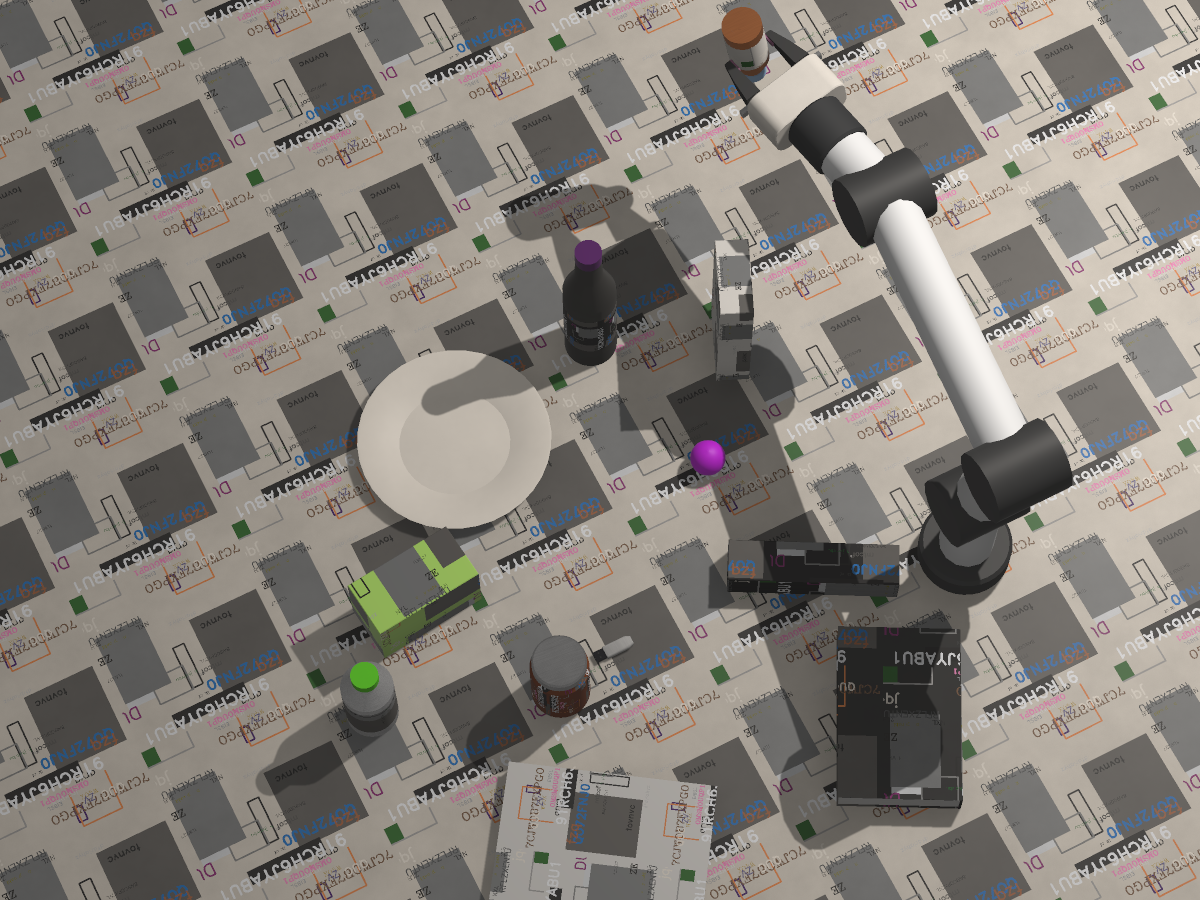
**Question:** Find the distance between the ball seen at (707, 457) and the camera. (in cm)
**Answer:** 368 cm

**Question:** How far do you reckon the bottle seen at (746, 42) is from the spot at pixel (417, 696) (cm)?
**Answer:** 80 cm

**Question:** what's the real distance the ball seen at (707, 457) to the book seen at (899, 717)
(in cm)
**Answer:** 37 cm

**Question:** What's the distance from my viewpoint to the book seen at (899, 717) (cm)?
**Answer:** 356 cm

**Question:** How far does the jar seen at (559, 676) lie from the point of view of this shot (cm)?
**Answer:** 351 cm

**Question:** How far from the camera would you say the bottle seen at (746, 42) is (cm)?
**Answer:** 353 cm

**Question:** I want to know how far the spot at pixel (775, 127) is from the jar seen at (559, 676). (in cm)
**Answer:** 63 cm

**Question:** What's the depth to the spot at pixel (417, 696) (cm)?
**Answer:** 361 cm

